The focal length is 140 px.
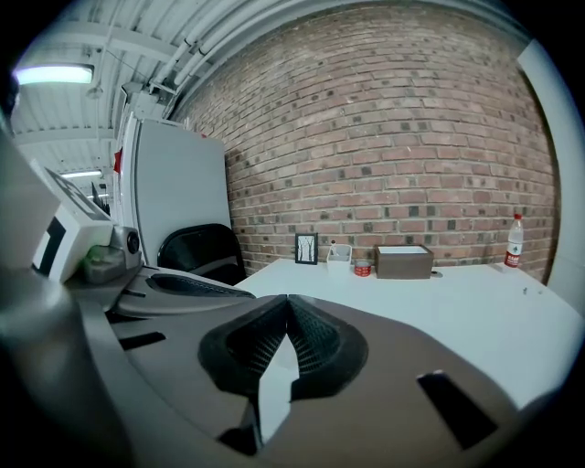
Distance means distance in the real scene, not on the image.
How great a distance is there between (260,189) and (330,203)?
39.8cm

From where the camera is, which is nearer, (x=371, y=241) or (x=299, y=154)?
(x=371, y=241)

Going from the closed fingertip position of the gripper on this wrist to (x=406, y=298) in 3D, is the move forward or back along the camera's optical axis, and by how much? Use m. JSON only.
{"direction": "forward", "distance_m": 0.197}

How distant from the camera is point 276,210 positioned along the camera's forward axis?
0.734 meters

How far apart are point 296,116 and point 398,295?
34.01 inches

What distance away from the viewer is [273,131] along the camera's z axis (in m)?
0.659

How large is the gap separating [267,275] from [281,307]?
20.05 inches

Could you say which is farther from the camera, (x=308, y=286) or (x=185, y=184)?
(x=185, y=184)

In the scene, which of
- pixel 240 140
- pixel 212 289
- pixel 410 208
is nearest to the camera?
pixel 212 289

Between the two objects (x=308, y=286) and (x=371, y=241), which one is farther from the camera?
(x=371, y=241)

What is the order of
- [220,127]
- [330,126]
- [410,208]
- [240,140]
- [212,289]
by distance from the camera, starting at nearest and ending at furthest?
[212,289] < [410,208] < [330,126] < [240,140] < [220,127]

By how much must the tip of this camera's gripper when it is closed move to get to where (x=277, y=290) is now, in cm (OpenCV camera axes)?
(-4.0, 16.1, 35.3)

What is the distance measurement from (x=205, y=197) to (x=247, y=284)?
502mm

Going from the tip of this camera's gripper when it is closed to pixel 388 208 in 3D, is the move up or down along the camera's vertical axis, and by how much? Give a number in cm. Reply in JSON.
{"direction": "up", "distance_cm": 13.5}

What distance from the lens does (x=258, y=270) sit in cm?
87.8

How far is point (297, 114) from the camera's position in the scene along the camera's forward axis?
1.912 ft

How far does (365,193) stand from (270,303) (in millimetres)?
576

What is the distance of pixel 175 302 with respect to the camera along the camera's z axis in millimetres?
64

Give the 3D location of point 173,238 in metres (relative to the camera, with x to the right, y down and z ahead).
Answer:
(-0.493, 0.038, 0.477)

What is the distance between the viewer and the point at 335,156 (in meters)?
0.548

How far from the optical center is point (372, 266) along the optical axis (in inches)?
21.06

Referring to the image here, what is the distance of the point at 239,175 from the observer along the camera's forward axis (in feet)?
2.695

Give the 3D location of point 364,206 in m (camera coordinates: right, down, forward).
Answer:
(0.306, -0.096, 0.532)

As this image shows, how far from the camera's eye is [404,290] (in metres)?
0.339

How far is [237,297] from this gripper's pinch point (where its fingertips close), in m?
0.037

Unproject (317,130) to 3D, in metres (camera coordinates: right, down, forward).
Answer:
(0.125, -0.462, 0.558)

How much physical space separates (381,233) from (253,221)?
2.235ft
